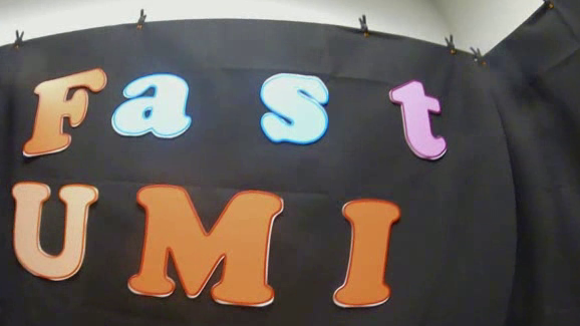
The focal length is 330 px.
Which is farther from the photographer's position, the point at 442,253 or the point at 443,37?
the point at 443,37

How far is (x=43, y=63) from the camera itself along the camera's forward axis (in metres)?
1.02

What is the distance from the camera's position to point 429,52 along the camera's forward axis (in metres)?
1.19

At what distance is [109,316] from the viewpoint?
2.308 feet

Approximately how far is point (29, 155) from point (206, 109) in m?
0.64

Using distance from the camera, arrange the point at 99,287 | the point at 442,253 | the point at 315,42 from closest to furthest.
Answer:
the point at 99,287 → the point at 442,253 → the point at 315,42

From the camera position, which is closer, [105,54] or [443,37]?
[105,54]

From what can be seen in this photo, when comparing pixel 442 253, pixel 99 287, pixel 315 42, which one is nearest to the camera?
pixel 99 287

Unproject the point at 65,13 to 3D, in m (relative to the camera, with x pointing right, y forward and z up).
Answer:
(-0.997, 1.187, 0.909)

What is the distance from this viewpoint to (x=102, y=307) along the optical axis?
27.99 inches

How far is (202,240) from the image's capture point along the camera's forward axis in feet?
2.68

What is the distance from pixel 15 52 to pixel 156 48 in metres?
0.73

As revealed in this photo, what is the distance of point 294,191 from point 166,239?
0.38m

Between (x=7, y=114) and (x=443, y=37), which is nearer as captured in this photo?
(x=7, y=114)

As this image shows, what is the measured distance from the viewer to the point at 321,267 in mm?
840

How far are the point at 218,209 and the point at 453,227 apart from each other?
0.73 meters

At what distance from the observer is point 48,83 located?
97.9 cm

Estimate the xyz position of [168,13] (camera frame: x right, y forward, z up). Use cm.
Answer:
(-46.0, 121.3, 75.6)

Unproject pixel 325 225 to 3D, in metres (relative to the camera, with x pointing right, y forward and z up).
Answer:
(0.101, 0.883, -0.189)

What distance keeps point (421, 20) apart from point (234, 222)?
1385 mm

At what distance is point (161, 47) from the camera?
1.07 metres

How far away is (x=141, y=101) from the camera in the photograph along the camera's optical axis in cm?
96.6

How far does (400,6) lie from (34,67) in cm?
168.5
